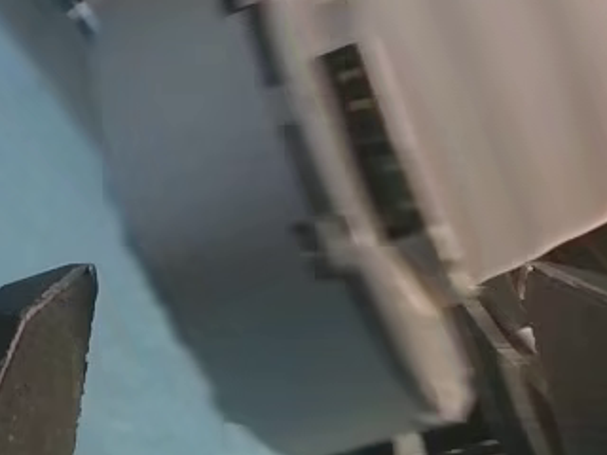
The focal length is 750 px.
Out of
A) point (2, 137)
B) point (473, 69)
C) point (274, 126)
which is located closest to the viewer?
point (274, 126)

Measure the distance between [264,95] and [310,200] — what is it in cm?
1.4

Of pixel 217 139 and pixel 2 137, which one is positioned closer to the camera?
pixel 217 139

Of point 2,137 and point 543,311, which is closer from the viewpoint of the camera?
point 543,311

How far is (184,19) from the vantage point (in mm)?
101

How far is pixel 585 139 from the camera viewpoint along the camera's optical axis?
79.8 cm

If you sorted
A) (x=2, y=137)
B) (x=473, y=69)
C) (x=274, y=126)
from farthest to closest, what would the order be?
(x=473, y=69)
(x=2, y=137)
(x=274, y=126)

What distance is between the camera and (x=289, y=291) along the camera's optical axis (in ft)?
0.310

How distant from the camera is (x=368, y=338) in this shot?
0.097m

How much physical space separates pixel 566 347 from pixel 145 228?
0.183 ft

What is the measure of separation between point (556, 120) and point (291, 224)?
0.740 metres

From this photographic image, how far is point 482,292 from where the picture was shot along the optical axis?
0.525ft

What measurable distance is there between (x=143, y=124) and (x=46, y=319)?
29 millimetres

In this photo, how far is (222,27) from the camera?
0.321 feet

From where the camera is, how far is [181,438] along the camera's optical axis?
36.0 cm

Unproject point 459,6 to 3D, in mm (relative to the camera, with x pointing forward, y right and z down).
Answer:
(692, 142, -202)

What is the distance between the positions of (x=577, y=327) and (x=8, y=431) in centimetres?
6.7

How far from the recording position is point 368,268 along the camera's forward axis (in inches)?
3.72

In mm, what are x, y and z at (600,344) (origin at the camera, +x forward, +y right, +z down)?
(90, 34, 13)

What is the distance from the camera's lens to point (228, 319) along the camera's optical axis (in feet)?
0.318

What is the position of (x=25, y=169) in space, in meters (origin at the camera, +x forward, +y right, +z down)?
(0.352, -0.135, -0.028)

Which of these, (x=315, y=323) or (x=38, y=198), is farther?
(x=38, y=198)
